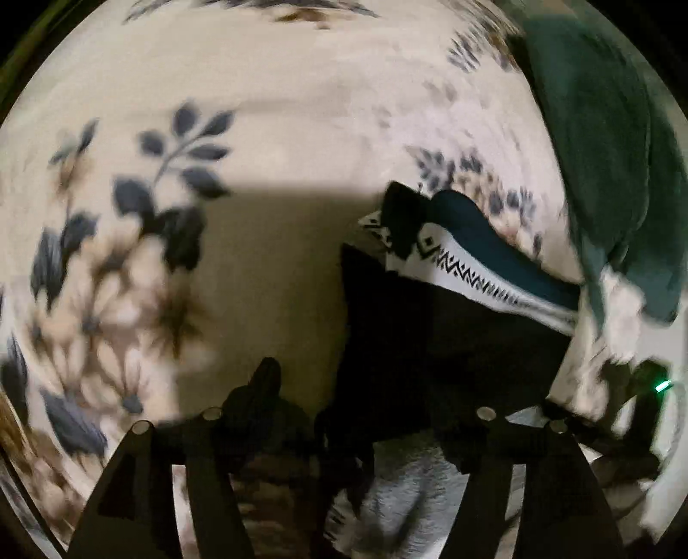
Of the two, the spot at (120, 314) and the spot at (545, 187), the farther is the spot at (545, 187).
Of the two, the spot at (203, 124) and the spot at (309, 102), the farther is the spot at (309, 102).
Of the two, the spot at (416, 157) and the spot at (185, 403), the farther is the spot at (416, 157).
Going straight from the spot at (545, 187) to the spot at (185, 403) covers 14.9 inches.
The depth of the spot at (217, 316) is 4.2 inches.
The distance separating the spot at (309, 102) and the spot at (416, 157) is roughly 3.0 inches.
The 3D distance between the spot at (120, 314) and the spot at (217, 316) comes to 1.9 inches.
